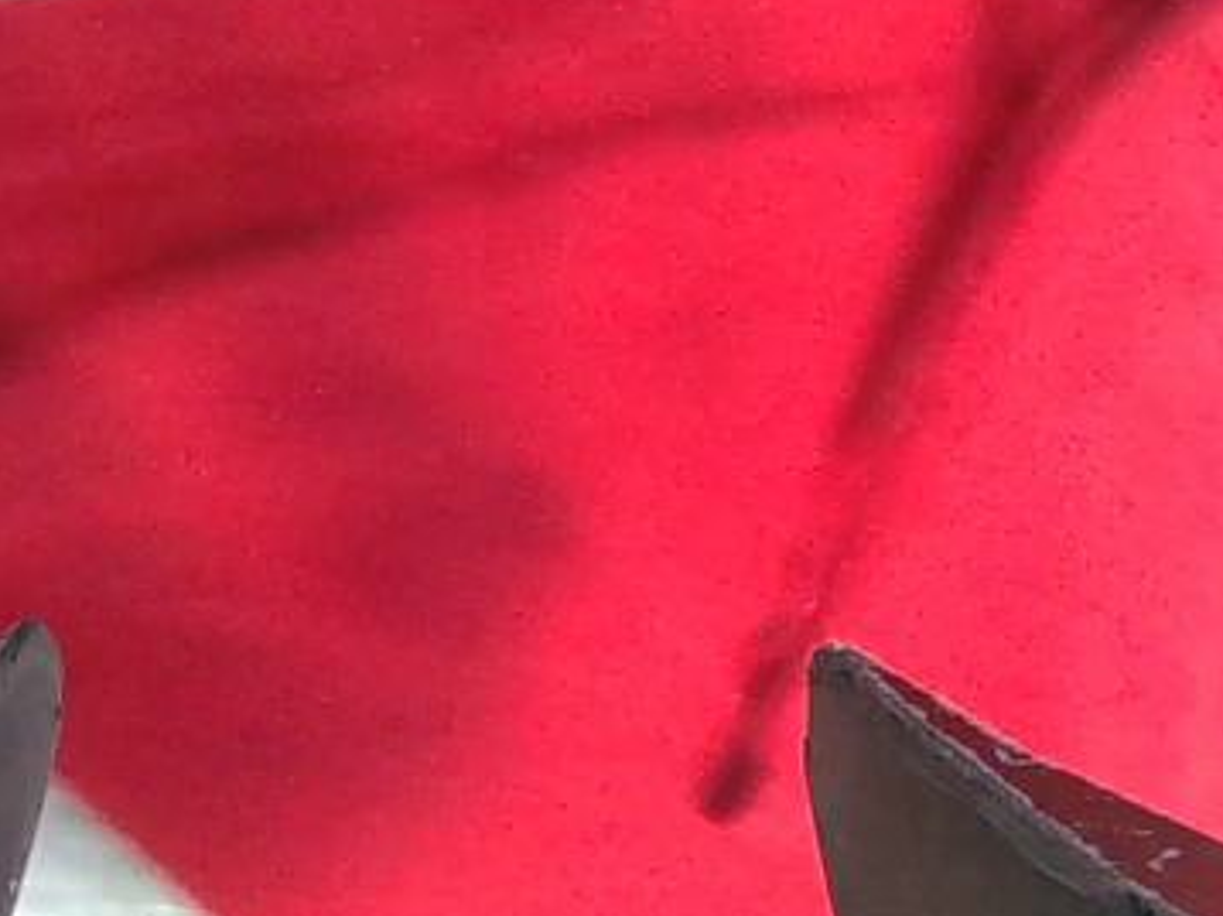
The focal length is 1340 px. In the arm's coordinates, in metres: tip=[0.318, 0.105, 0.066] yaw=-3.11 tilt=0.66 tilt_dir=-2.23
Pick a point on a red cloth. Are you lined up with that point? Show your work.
Red cloth: pixel (958, 213)
Where the gripper would land, going straight down: (282, 509)
Error right in the image ~ 0.118 m
Error up in the image ~ 0.035 m
Image right, in the arm's axes = (cos(yaw), sin(yaw)) = (cos(-3.11), sin(-3.11)) = (-1.000, -0.032)
Image up, in the arm's axes = (-sin(yaw), cos(yaw)) = (0.032, -1.000)
Move = error right * image right + error up * image up = 0.118 * (-1.000, -0.032) + 0.035 * (0.032, -1.000) = (-0.117, -0.039) m
Goal = tip + move = (0.318, 0.105) + (-0.117, -0.039) = (0.201, 0.066) m
Length of the move = sqrt((-0.117)**2 + (-0.039)**2) = 0.123 m
Lined up (within 0.02 m)? 0.123 >= 0.02, so no
